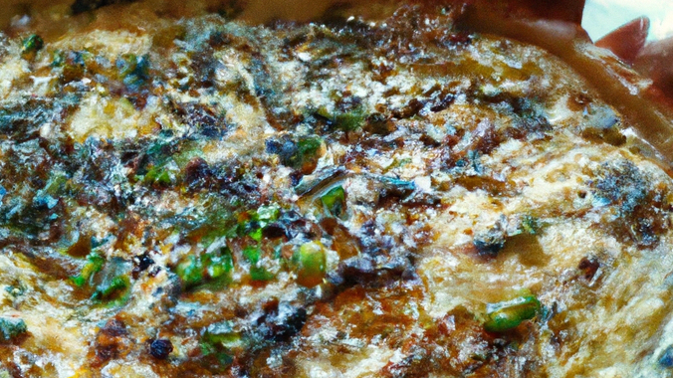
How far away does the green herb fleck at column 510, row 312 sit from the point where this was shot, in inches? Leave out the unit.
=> 14.2
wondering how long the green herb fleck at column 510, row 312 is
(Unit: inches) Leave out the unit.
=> 0.5
